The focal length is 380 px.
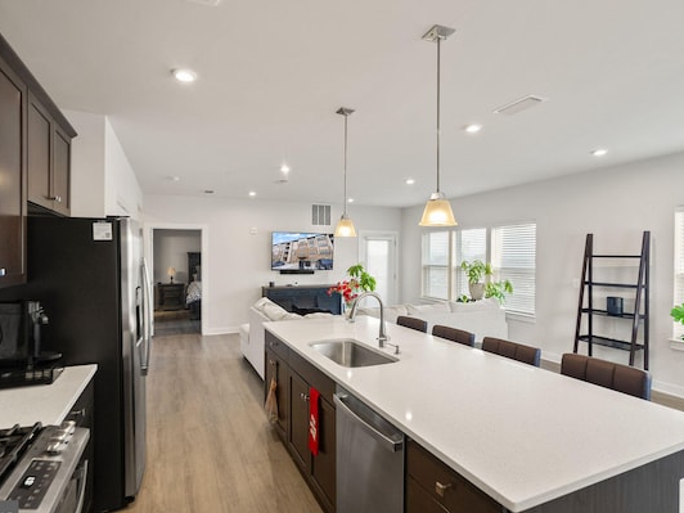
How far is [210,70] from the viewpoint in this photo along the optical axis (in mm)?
2259

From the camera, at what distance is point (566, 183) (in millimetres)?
5185

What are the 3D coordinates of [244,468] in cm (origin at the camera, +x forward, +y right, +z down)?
(268, -68, 149)

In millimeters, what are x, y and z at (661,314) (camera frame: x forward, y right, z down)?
(4219, 3539, 641)

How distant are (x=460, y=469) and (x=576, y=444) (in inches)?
17.7

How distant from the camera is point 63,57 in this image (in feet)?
6.90

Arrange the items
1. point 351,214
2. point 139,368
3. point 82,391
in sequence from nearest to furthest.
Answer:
point 82,391 → point 139,368 → point 351,214

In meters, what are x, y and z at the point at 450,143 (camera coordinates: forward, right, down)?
(3.73, 1.07, -1.11)

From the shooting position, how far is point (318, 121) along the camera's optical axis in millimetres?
3130

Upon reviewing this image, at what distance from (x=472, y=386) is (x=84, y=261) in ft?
7.20

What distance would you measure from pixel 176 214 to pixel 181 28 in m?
5.53

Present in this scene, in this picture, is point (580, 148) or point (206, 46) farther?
point (580, 148)

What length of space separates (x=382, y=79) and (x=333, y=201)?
5.48 m

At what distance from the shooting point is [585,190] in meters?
4.94

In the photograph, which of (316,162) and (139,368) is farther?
(316,162)

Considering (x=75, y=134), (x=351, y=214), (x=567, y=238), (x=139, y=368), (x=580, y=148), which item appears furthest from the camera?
(x=351, y=214)

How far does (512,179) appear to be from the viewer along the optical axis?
18.0 feet

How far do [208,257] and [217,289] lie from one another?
63 cm

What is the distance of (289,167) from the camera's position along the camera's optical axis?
4.79 metres

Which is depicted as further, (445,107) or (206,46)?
(445,107)

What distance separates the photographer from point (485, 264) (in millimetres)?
6607

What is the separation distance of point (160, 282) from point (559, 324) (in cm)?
882

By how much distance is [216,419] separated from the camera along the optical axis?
3445 mm
